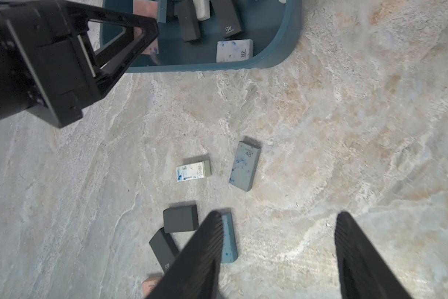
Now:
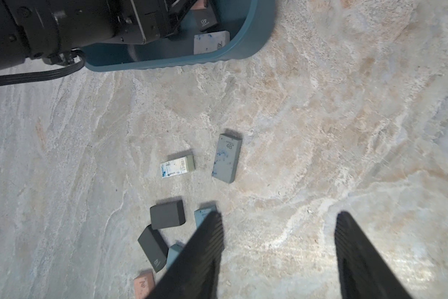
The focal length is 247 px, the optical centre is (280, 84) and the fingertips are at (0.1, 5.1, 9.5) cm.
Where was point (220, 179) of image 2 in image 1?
[237, 186]
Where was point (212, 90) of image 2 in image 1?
[233, 97]
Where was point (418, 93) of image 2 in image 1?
[444, 113]
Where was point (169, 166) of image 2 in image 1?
[185, 170]
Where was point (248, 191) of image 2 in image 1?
[265, 200]
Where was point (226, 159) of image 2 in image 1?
[245, 167]
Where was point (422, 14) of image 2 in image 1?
out of view
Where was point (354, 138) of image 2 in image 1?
[376, 154]
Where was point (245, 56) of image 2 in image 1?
[269, 66]
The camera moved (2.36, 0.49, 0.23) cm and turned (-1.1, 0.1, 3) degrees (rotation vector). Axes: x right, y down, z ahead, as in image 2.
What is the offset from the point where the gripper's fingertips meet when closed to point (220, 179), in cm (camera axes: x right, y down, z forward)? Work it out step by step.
In image 1: (237, 186)
Lens distortion: small
Without the rotation = (237, 186) rotated by (1.1, -0.1, -3) degrees = (242, 183)
Shift in x = 242 - 220 = 22 px
Pixels from centre = 242 - 280 = -38 px
Depth = (focal length · move right - pixels from centre · move ahead) / shift = (247 · 2.36 - (-38) · 0.23) / 22 = (582.92 - (-8.74)) / 22 = 591.66 / 22 = 26.9 cm
Right of the camera ≈ -6.6 cm
Down from the camera ≈ 9.6 cm
From the fingertips = (right, down, depth) - fingertips = (-6.6, 9.6, 26.9) - (0.1, 5.1, 9.5) = (-6.7, 4.5, 17.4) cm
Is that point where the fingertips would close? no
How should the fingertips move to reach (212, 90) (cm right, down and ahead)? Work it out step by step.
In image 1: (233, 97)
Lens distortion: small
Without the rotation = (233, 97) rotated by (1.1, -0.1, -3) degrees = (233, 95)
Shift in x = 233 - 212 = 21 px
Pixels from centre = 233 - 280 = -47 px
Depth = (focal length · move right - pixels from centre · move ahead) / shift = (247 · 2.36 - (-47) · 0.23) / 21 = (582.92 - (-10.81)) / 21 = 593.73 / 21 = 28.3 cm
Right of the camera = (x - centre x) · depth / focal length = (212 - 280) · 28.3 / 247 = -7.8 cm
Down from the camera = (y - centre y) · depth / focal length = (90 - 84) · 28.3 / 247 = 0.7 cm
From the fingertips = (right, down, depth) - fingertips = (-7.8, 0.7, 28.3) - (0.1, 5.1, 9.5) = (-7.9, -4.4, 18.8) cm
Is that point where the fingertips would close? no
